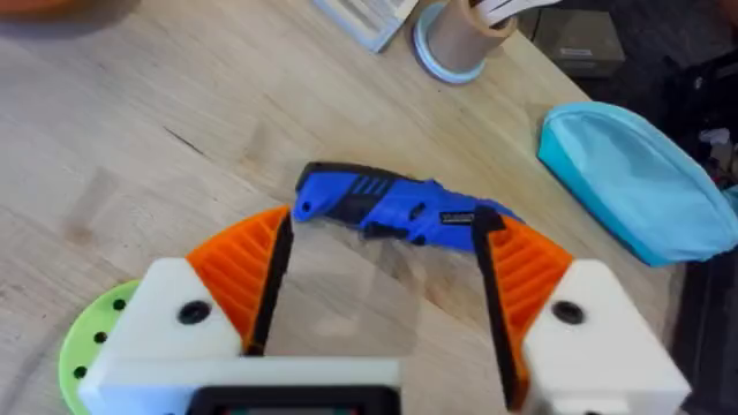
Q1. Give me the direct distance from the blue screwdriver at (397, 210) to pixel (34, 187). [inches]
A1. roughly 8.8 inches

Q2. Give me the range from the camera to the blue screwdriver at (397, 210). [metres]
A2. roughly 0.300 metres

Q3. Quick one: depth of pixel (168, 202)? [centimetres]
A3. roughly 28.0 centimetres

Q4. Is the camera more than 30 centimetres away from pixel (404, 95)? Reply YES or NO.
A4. YES

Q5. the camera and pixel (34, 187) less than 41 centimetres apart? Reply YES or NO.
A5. YES

